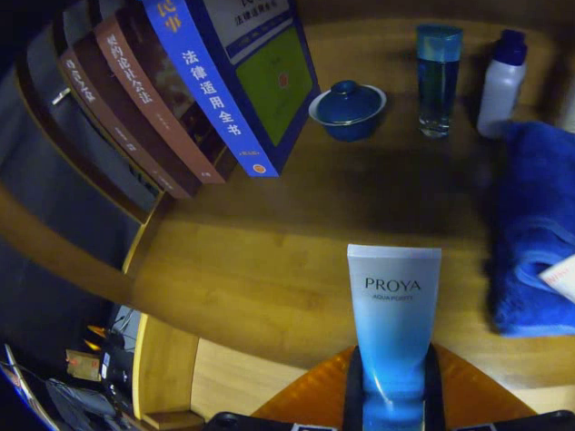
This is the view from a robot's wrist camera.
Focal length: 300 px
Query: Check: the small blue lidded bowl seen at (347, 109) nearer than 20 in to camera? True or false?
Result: True
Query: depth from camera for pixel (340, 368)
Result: About 4.3 in
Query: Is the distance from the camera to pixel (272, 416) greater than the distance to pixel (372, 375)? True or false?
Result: False
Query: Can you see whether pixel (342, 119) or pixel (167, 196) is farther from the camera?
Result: Pixel (167, 196)
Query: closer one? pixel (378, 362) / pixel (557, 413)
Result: Pixel (557, 413)
